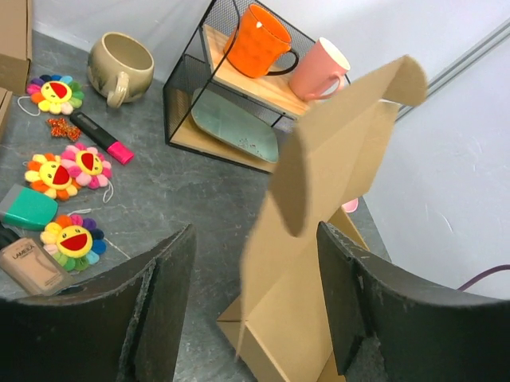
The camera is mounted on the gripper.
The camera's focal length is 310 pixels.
[request] The pink-capped marker located at 92,130 — how far ahead of the fingertips along the approach axis?
[reply] Approximately 293 mm.
[request] Operator question: is the paper box located at 276,328 on the right of the gripper? Reply YES or NO.
[reply] YES.
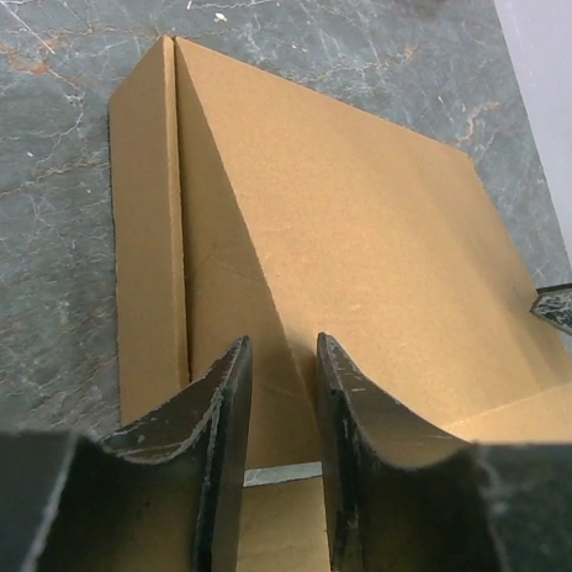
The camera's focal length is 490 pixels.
[request] The box located at 285,216 — how far ahead of the fingertips along the approach axis?
[reply] Approximately 58 mm.
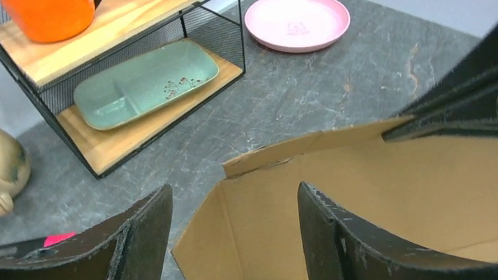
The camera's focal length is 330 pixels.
[request] The paper box located at 427,187 — how far ahead of the fingertips along the approach axis?
[reply] Approximately 62 mm.
